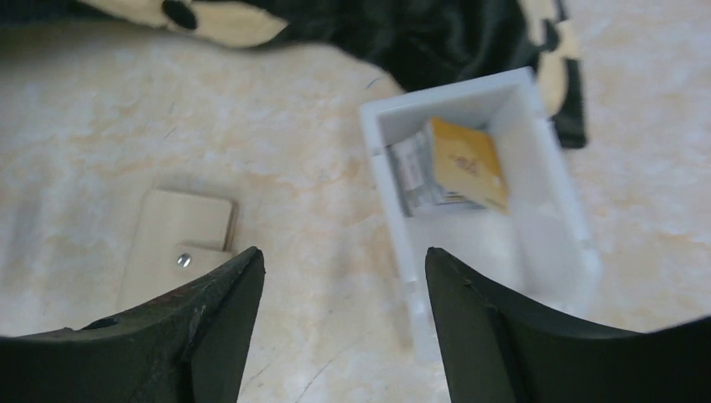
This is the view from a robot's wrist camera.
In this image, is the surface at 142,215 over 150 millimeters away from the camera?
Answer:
yes
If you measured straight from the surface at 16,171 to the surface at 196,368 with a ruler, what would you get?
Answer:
369 millimeters
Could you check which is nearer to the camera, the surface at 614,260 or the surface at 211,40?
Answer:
the surface at 614,260
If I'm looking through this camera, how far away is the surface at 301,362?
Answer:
287 millimeters
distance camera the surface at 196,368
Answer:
85 millimeters
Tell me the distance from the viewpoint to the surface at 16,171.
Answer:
326 millimeters
